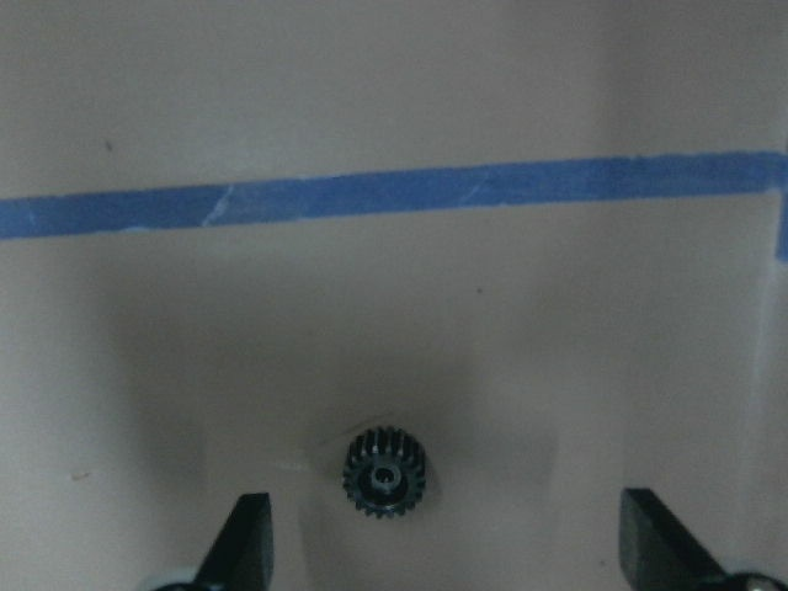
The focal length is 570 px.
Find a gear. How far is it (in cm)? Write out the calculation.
Pixel: (384, 480)
Edges: (384, 427), (384, 515)
Size in pixels = 515 - 427 = 88 px
Real size: about 2.3 cm
Distance from the camera = focal length * real size / size in pixels = 570 * 2.3 / 88 = 14.9 cm
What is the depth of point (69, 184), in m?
0.14
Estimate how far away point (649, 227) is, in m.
0.14
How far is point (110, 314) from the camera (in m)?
0.15
